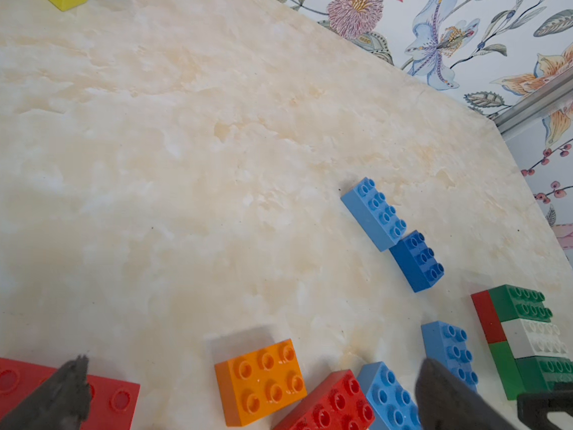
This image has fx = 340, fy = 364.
Input: Going 4.7 centimetres along the direction the fingers point: short of the orange brick still? Write 1 for yes and 0 for no.
Output: 1
Input: how much left or right till im lined up with the orange brick
In centimeters, please.
Output: 0.5 centimetres to the right
Input: In the gripper's own coordinates, how far up or down is the orange brick from its approach axis? In centimeters, please.
Output: 9.1 centimetres down
